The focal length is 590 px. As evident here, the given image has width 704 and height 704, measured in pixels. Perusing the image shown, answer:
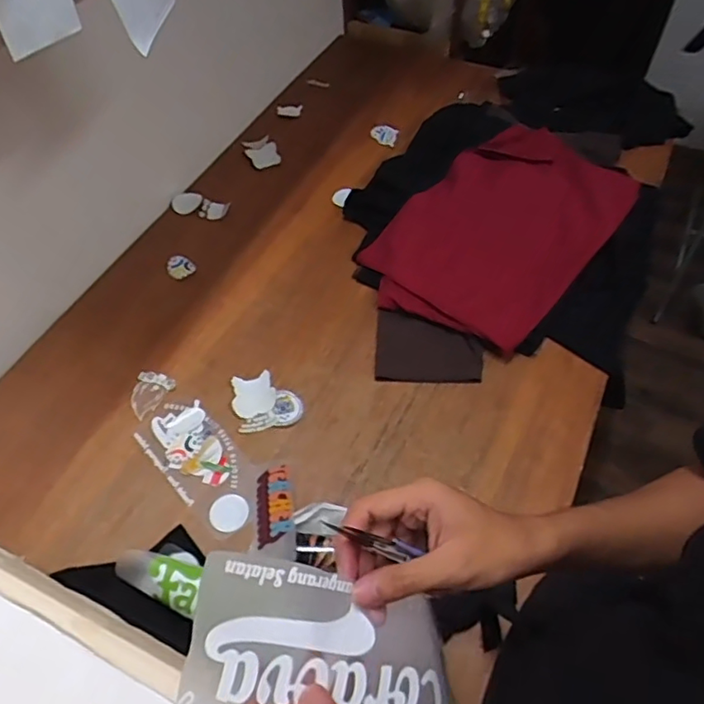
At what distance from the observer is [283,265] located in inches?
44.57

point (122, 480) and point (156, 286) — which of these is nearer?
point (122, 480)

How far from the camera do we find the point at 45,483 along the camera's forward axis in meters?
0.867

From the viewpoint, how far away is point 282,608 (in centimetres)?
31.8

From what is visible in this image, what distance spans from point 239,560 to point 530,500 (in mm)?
652

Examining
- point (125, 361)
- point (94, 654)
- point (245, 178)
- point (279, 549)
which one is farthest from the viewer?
point (245, 178)

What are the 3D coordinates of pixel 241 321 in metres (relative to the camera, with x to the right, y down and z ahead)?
(-0.193, -0.054, 1.031)

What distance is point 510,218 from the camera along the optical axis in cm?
116.7

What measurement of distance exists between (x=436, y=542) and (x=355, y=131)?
1.267 metres

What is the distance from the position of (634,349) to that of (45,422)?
1.776 metres

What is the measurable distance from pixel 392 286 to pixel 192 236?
42.3 cm

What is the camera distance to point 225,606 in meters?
0.303

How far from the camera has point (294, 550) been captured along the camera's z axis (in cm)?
74.7

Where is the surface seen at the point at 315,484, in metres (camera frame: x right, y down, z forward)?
(-0.053, 0.192, 0.851)

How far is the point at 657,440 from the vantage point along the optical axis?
5.855 feet

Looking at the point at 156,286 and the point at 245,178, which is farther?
the point at 245,178

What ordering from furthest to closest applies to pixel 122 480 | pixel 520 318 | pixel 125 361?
pixel 520 318, pixel 125 361, pixel 122 480

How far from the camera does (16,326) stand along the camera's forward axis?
0.993 meters

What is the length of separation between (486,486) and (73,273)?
0.799 metres

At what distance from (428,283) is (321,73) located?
0.756 m

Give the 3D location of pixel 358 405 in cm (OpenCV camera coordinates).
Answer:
(1.0, 8.5, 93.3)

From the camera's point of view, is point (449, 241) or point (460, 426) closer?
point (460, 426)

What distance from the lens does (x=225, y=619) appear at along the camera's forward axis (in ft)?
0.984
